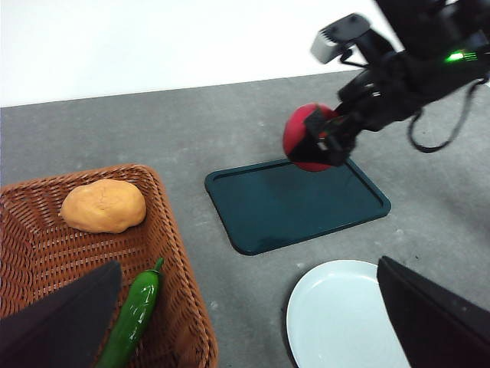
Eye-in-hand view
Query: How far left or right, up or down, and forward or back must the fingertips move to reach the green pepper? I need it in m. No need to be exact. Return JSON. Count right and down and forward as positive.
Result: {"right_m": -0.11, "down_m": 0.17, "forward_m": 0.17}
